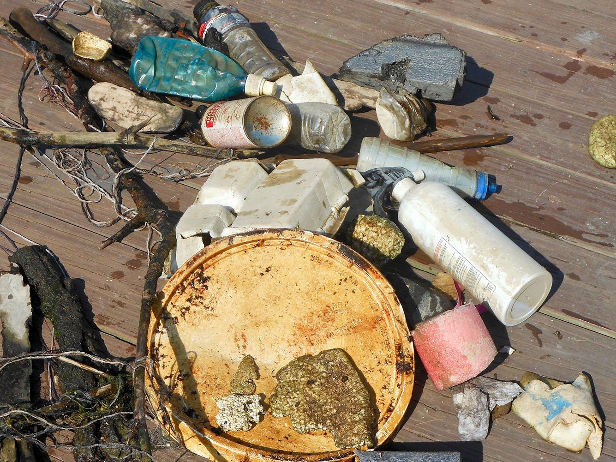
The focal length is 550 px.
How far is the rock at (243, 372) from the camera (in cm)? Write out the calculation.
Edges: (251, 355), (238, 394)
True span ~ 13.1 cm
Span in pixels = sqrt((251 - 238)**2 + (394 - 355)**2) = 41 px
Depth = focal length * true span / span in pixels = 550 * 13.1 / 41 = 175.7 cm
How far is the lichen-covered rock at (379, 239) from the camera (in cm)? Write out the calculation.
Edges: (354, 222), (400, 254)
True span ~ 19.5 cm
Span in pixels = sqrt((400 - 354)**2 + (254 - 222)**2) = 56 px
Depth = focal length * true span / span in pixels = 550 * 19.5 / 56 = 191.5 cm
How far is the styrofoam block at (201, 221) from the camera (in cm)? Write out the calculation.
Edges: (178, 221), (234, 219)
True span ~ 19.4 cm
Span in pixels = sqrt((234 - 178)**2 + (221 - 219)**2) = 56 px
Depth = focal length * true span / span in pixels = 550 * 19.4 / 56 = 190.5 cm
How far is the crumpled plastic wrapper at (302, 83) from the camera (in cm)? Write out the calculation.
Edges: (277, 95), (335, 95)
True span ~ 25.0 cm
Span in pixels = 335 - 277 = 58 px
Depth = focal length * true span / span in pixels = 550 * 25.0 / 58 = 237.1 cm
